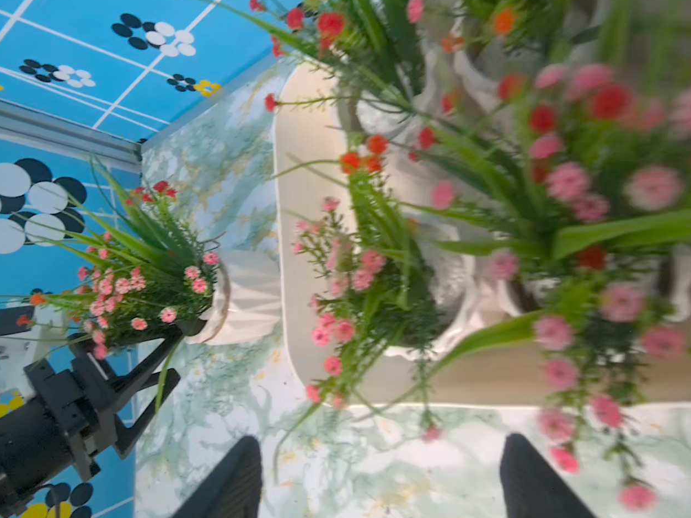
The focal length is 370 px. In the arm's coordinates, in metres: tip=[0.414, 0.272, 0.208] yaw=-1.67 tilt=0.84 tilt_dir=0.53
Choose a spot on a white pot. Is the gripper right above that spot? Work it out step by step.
White pot: at (242, 315)
Where the gripper would land: (530, 372)
Gap right in the picture ~ -0.246 m
Gap up in the picture ~ 0.034 m
Picture right, in the arm's axes = (cos(yaw), sin(yaw)) = (cos(-1.67), sin(-1.67)) = (-0.099, -0.995)
Picture up, in the arm's axes = (-sin(yaw), cos(yaw)) = (0.995, -0.099)
Move = gap right * picture right + gap up * picture up = -0.246 * (-0.099, -0.995) + 0.034 * (0.995, -0.099) = (0.058, 0.241) m
Goal = tip + move = (0.414, 0.272) + (0.058, 0.241) = (0.472, 0.513) m
Length of the move = sqrt(0.058**2 + 0.241**2) = 0.248 m
Lined up (within 0.02 m)? 0.248 >= 0.02, so no
